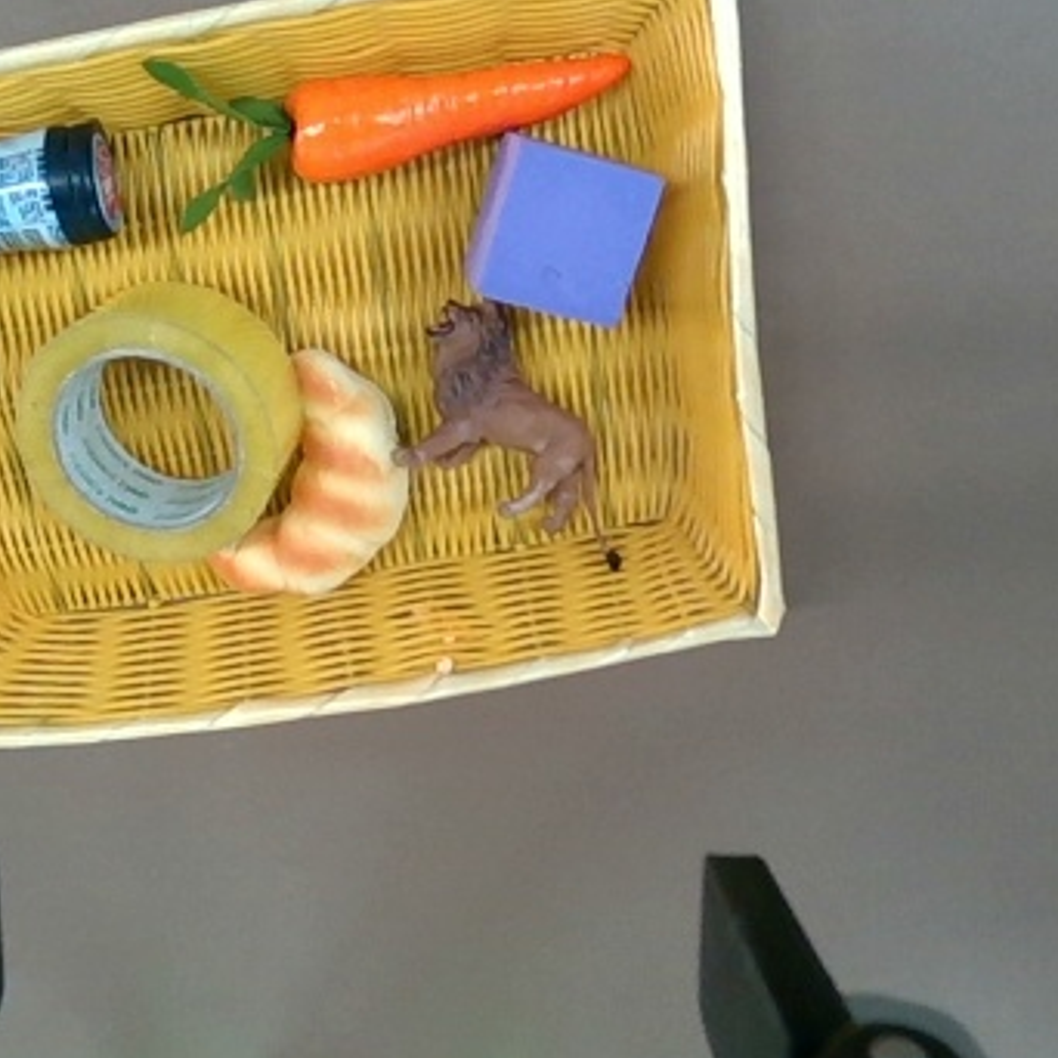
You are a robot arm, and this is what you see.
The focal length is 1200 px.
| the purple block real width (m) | 0.064 |
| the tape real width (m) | 0.110 |
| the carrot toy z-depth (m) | 0.476 |
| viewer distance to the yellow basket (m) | 0.571 |
